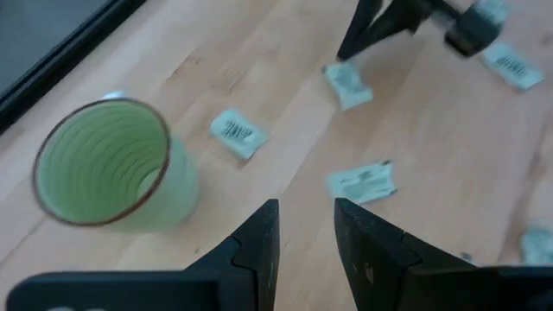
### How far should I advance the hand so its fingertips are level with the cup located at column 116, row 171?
Approximately 121 mm

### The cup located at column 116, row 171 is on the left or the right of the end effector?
Left

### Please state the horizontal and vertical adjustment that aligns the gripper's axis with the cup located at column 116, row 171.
149 mm to the left, 36 mm down

